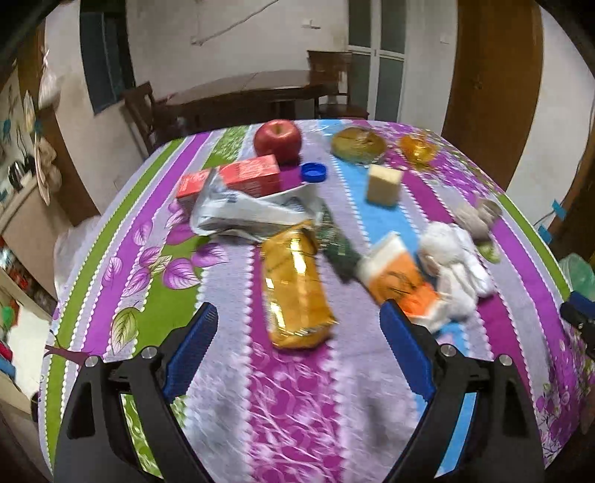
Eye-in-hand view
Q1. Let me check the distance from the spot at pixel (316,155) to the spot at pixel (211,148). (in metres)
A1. around 0.233 m

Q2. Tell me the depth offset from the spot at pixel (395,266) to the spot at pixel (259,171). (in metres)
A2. around 0.099 m

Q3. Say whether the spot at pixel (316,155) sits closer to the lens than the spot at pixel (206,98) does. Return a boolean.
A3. true

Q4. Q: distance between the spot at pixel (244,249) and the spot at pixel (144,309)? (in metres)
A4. around 0.125 m

